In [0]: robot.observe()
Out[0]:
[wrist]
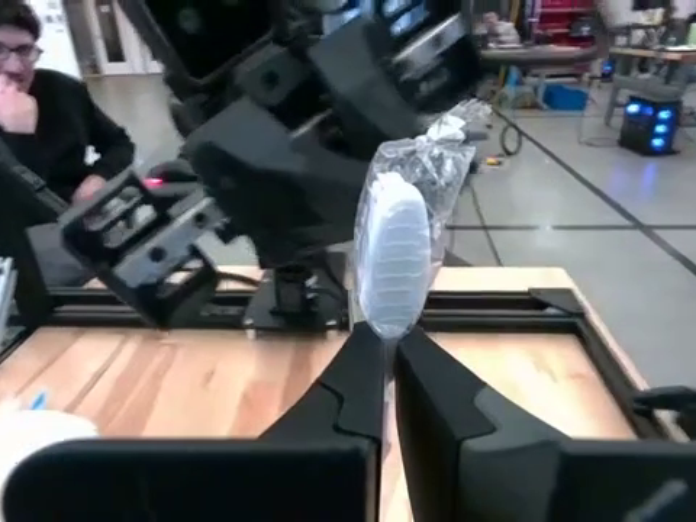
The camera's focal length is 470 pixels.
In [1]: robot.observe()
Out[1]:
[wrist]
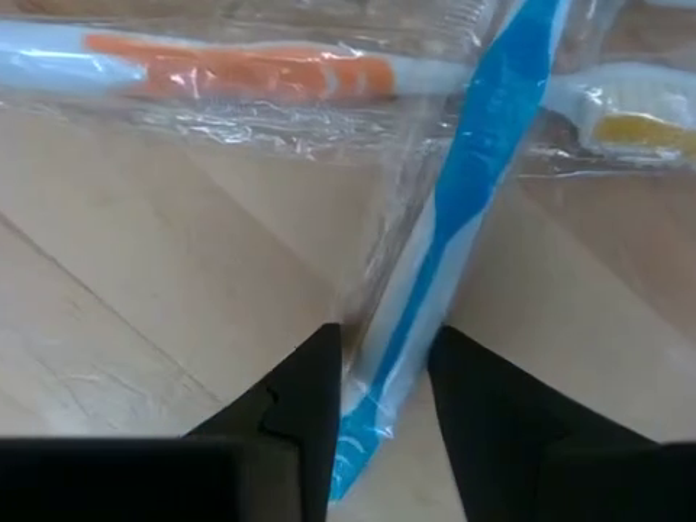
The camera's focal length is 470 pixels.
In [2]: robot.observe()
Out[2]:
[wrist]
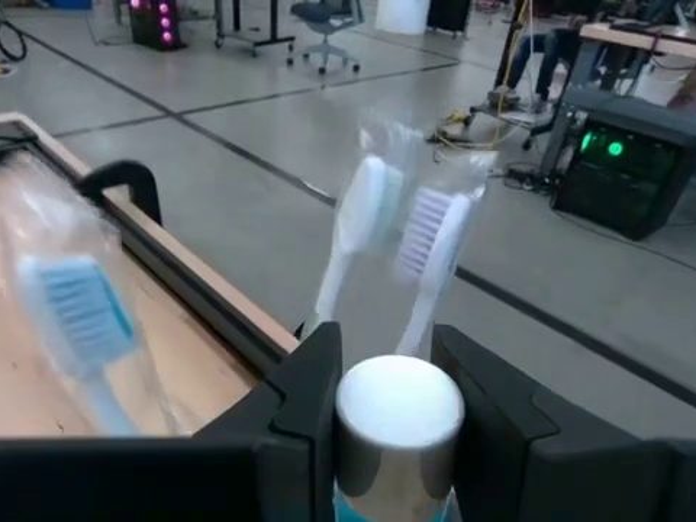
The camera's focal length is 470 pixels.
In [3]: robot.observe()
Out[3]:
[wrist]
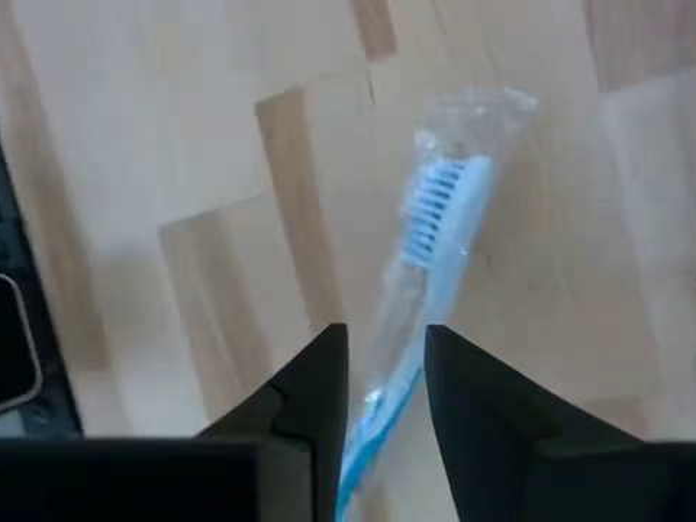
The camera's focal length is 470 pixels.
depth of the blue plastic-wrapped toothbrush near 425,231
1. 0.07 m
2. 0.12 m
2

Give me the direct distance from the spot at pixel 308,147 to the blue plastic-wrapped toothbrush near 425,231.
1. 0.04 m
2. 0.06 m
1

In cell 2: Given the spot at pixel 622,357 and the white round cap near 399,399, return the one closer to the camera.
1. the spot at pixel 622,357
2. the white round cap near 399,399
2

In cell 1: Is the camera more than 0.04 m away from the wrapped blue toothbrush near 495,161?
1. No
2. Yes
2

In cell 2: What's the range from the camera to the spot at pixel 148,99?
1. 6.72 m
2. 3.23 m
2

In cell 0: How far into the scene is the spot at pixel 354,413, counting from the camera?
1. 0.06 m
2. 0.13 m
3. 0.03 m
1

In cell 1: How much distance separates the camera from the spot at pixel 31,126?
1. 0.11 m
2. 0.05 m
1

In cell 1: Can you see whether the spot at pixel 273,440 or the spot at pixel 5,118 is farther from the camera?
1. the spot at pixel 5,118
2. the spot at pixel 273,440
1

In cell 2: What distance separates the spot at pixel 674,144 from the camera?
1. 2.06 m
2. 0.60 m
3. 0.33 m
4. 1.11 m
1

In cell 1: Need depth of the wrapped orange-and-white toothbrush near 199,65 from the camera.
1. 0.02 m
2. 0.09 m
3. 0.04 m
2

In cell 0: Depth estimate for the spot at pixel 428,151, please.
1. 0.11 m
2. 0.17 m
1

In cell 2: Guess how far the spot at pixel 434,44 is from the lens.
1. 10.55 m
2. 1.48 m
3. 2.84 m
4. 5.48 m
4

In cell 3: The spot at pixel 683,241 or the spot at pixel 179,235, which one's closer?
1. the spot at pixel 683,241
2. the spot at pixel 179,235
1

